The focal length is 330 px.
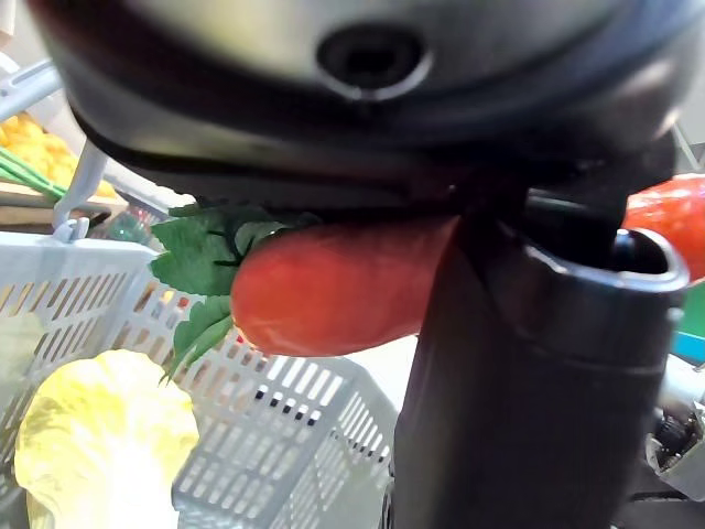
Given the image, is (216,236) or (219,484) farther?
(219,484)

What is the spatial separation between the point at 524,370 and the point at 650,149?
0.043m

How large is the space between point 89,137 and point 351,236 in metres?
0.052

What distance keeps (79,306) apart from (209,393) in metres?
0.132

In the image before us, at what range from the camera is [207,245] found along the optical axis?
0.090m

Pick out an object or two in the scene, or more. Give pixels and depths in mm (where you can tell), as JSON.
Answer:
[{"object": "carrot", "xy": [343, 289], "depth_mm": 79}, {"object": "pale yellow cabbage", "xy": [105, 435]}]

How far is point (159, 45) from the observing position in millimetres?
42

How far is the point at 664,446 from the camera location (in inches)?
6.83

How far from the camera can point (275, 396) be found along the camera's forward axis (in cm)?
33.0

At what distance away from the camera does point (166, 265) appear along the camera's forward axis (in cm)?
9.4

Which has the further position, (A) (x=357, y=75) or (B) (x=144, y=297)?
(B) (x=144, y=297)

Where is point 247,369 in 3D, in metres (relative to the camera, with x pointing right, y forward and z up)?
(-0.118, 0.322, -0.085)

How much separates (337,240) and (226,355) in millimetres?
282

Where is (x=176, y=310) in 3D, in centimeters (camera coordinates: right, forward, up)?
(-18.2, 31.4, -2.6)

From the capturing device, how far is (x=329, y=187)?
0.204ft

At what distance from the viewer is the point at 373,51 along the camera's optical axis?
4.3 centimetres

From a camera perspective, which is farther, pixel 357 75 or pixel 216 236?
pixel 216 236

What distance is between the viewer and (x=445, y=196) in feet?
0.204
